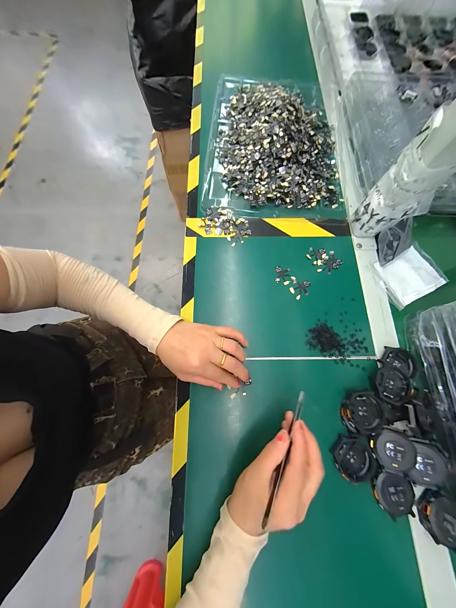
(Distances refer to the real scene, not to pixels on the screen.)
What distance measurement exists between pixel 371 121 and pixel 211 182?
0.350 m

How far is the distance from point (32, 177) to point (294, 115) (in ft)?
5.641

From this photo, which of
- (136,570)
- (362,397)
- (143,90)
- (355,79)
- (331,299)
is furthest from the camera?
(136,570)

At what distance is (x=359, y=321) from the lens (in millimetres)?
328

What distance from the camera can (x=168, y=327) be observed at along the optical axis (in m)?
0.285

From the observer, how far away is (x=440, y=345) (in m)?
0.290

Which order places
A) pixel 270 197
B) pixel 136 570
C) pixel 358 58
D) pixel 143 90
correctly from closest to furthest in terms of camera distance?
pixel 270 197
pixel 358 58
pixel 143 90
pixel 136 570

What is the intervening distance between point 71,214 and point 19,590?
1.694 metres

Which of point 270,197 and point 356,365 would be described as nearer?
point 356,365

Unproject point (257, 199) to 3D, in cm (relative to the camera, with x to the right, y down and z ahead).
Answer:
(5.5, -19.3, 37.9)

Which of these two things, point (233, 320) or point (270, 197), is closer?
point (233, 320)

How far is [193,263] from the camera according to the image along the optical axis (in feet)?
1.151

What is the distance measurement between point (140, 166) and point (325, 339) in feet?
5.553

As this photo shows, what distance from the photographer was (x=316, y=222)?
0.380 meters

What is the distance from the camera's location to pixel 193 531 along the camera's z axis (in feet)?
0.811

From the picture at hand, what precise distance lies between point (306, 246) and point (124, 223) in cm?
122.7

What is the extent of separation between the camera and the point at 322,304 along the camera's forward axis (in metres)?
0.334

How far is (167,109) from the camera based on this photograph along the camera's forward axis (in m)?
0.749

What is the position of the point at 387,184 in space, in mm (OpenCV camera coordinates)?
(225, -169, 290)

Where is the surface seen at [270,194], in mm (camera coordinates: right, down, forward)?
(79, -202, 380)

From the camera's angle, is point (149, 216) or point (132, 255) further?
point (149, 216)

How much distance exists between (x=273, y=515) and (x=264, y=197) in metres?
0.438

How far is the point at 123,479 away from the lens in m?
0.925
